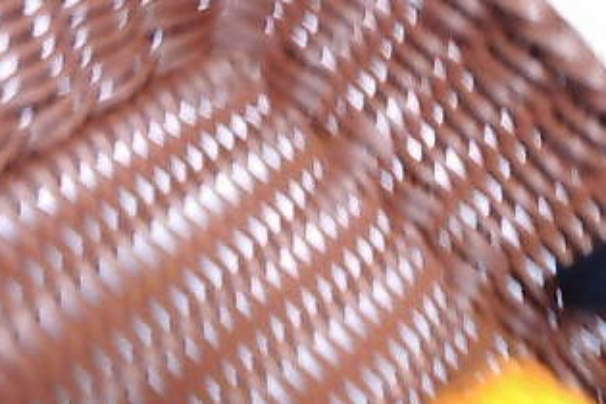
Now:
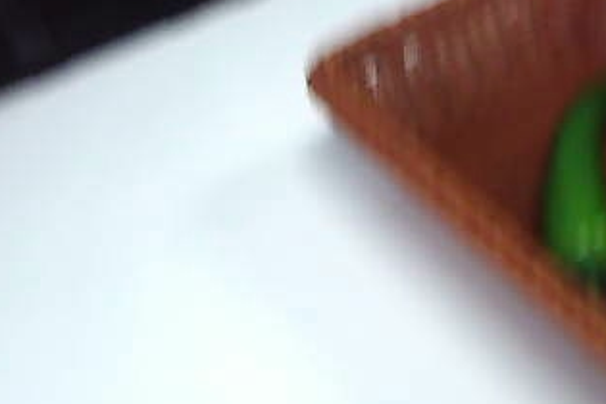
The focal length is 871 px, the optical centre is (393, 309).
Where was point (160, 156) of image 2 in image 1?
out of view
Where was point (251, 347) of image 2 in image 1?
out of view
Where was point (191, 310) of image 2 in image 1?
out of view
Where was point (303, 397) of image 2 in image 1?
out of view
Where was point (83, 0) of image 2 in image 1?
out of view
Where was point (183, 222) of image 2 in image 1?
out of view
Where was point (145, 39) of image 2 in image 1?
out of view
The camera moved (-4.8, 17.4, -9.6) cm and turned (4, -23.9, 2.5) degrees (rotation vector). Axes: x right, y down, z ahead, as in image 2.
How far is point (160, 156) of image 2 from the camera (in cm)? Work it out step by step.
In image 1: out of view, so can't triangulate
Depth ≈ 46.1 cm
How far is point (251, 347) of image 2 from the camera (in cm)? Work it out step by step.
In image 1: out of view, so can't triangulate
Depth ≈ 36.7 cm
